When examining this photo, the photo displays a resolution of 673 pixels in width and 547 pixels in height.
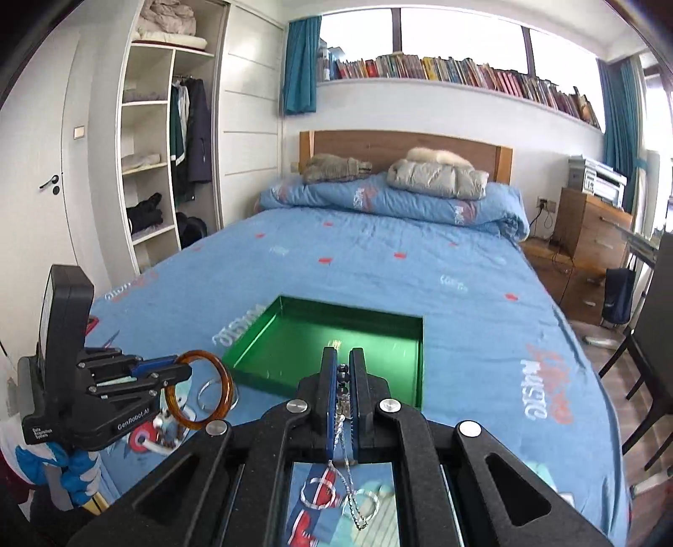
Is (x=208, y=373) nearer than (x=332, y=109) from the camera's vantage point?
Yes

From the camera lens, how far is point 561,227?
1316 mm

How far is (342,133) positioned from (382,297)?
5.192ft

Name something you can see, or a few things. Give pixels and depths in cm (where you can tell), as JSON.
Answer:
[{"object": "silver chain", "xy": [349, 484]}, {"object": "box", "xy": [295, 337], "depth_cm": 46.8}, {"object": "necklace", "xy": [344, 373]}]

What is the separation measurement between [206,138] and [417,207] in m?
1.341

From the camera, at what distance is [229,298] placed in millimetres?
588

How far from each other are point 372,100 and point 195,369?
6.406 feet

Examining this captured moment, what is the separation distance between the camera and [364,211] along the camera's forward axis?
138.1 cm

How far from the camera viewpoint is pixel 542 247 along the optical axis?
1.280 meters

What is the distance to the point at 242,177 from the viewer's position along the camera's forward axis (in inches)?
63.86

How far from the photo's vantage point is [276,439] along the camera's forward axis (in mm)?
62

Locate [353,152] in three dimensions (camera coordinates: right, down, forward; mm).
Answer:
(76, -987, 1714)

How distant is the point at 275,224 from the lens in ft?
3.795

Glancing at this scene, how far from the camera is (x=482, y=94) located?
1231 millimetres

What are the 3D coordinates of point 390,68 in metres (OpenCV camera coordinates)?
(0.355, -1.606, 1.379)

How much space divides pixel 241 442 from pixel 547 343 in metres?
0.622

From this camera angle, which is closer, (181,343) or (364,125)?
(181,343)

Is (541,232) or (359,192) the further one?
(541,232)
